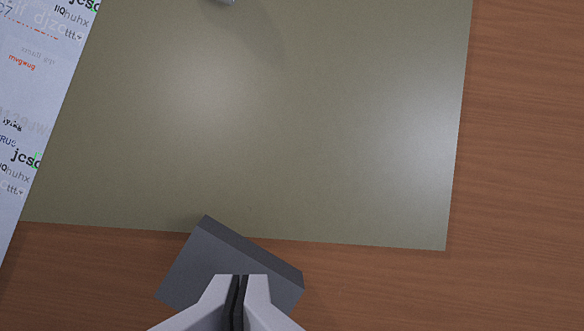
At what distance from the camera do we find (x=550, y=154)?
20.2 cm

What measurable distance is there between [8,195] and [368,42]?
6.98 inches

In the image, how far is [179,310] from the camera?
0.179m

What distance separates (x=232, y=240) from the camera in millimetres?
184

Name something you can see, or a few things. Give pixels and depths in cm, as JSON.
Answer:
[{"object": "block", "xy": [226, 257], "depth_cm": 17.8}]

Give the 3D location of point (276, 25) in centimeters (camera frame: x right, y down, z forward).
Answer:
(-0.7, -6.2, 19.1)

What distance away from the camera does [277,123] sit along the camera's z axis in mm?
195

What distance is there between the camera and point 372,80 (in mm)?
194

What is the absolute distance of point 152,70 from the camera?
19.1 centimetres

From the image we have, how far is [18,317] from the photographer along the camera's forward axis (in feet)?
0.665

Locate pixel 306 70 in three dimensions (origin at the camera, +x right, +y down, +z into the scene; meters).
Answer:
(0.006, -0.042, 0.193)

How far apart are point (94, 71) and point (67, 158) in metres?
0.041

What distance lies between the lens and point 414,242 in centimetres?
20.2

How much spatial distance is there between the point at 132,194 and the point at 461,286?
6.30 inches
